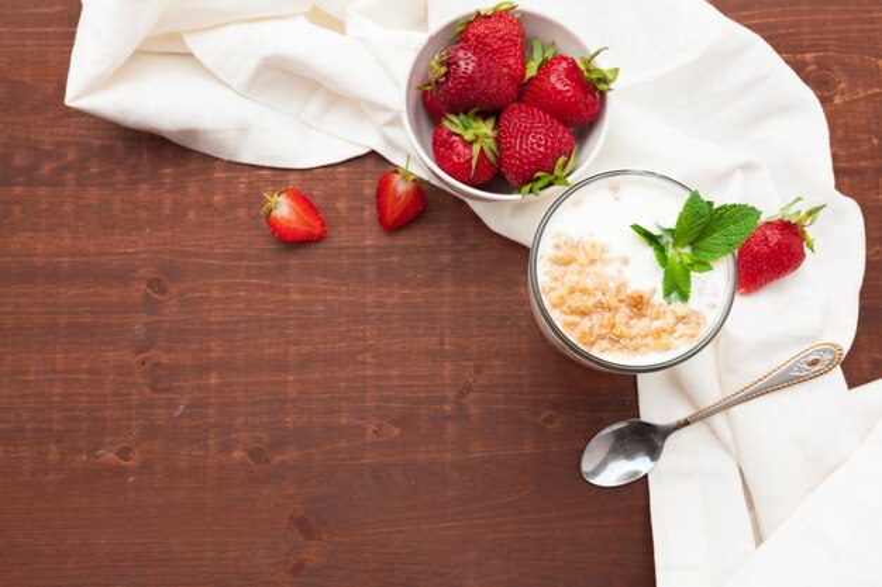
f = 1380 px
Relative to the camera, the white ceramic bowl near column 427, row 127 sits at a depth of 637 mm.
The image puts the clear glass cup near column 622, row 190 at a depth of 612 mm.
The direct distance between the fresh strawberry near column 468, row 80 and the glass of yogurt near column 620, row 278 works out to 108 mm.
Measured from the camera, the glass of yogurt near column 620, row 278 is 597 mm away.
The image puts the mint sprig near column 696, row 241 at a depth of 597 mm.
The camera's distance to the fresh strawberry near column 468, row 80 comes out to 596 mm.
